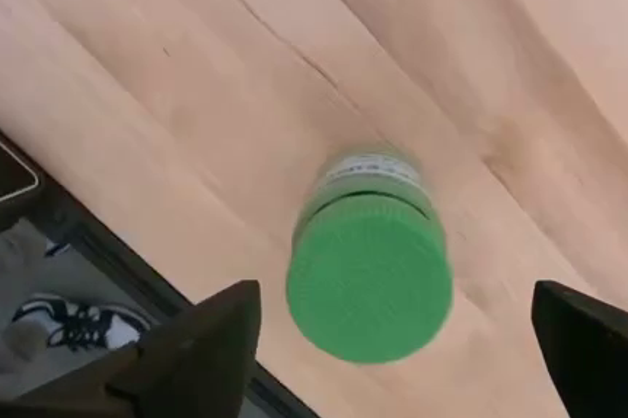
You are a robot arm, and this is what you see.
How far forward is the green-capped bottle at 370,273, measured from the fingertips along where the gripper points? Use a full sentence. In the pointing direction, the distance still to close between the jaws and the green-capped bottle at 370,273 is 13 mm.
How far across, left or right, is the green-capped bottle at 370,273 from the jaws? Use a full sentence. The lateral offset of the green-capped bottle at 370,273 from the gripper fingertips is 7 mm to the left.
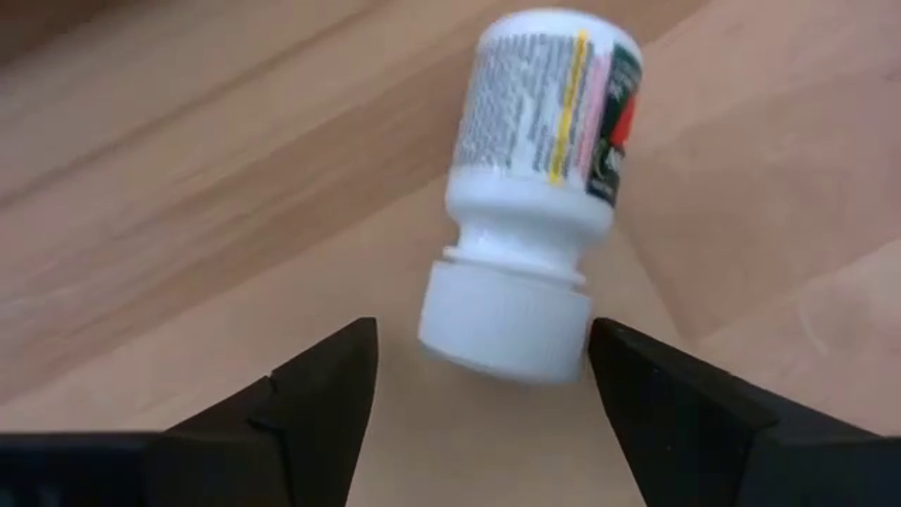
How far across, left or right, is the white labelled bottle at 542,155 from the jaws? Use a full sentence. The lateral offset of the white labelled bottle at 542,155 from the gripper fingertips is 7 mm to the right.
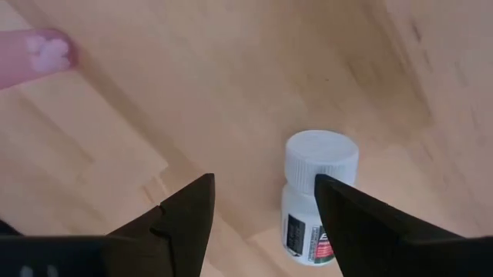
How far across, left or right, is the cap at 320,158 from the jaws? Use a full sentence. The lateral offset of the cap at 320,158 from the gripper fingertips is 23 mm to the right.
